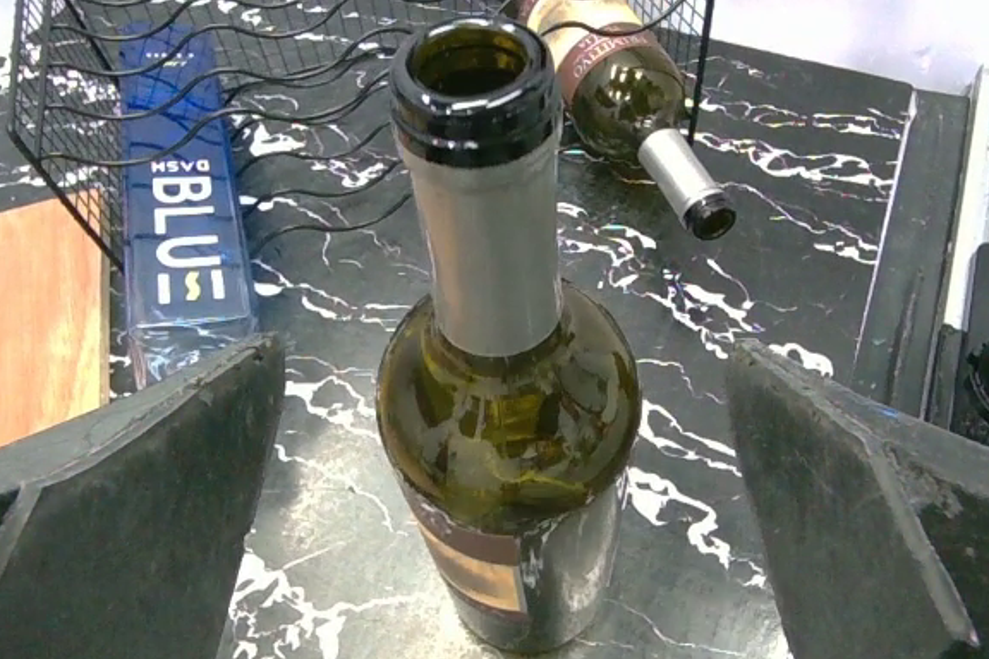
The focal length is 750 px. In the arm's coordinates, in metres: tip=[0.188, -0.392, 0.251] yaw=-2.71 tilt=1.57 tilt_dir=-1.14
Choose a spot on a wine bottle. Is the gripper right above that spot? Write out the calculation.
Wine bottle: at (509, 404)
Where the gripper would land: (510, 440)
Gap right in the picture ~ -0.001 m
Gap up in the picture ~ 0.006 m
Picture right, in the arm's axes = (cos(yaw), sin(yaw)) = (cos(-2.71), sin(-2.71)) = (-0.908, -0.418)
Picture up, in the arm's axes = (-sin(yaw), cos(yaw)) = (0.418, -0.908)
Move = gap right * picture right + gap up * picture up = -0.001 * (-0.908, -0.418) + 0.006 * (0.418, -0.908) = (0.003, -0.005) m
New position = tip + move = (0.188, -0.392) + (0.003, -0.005) = (0.191, -0.397) m
Length of the move = sqrt(0.003**2 + (-0.005)**2) = 0.006 m
Lined up (within 0.02 m)? 0.006 < 0.02, so yes
